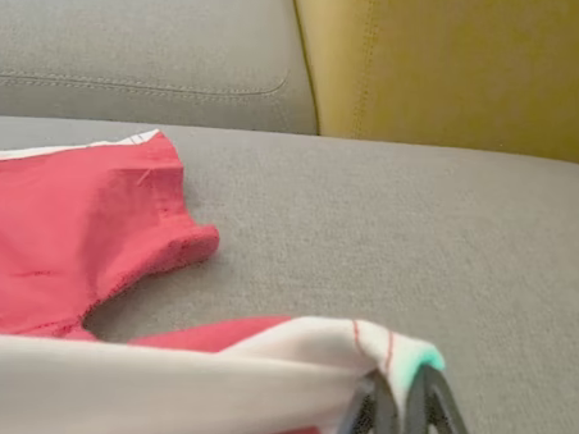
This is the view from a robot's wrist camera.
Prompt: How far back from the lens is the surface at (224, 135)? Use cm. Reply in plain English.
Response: Its depth is about 45.2 cm.

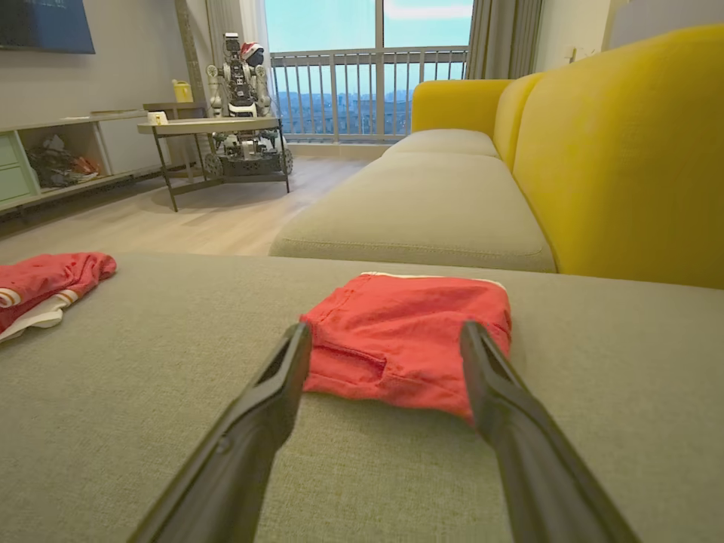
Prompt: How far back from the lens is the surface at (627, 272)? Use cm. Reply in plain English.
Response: Its depth is about 56.0 cm.

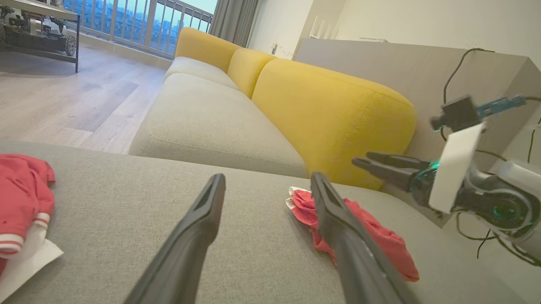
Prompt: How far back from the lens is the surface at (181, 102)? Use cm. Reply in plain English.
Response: Its depth is about 82.1 cm.

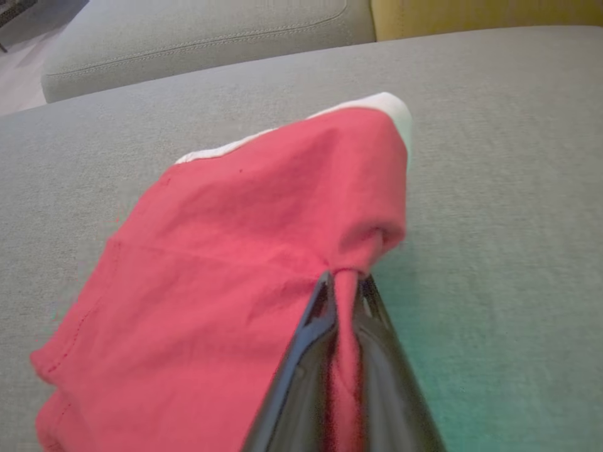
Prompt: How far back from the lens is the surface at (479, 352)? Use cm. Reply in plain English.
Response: Its depth is about 14.6 cm.

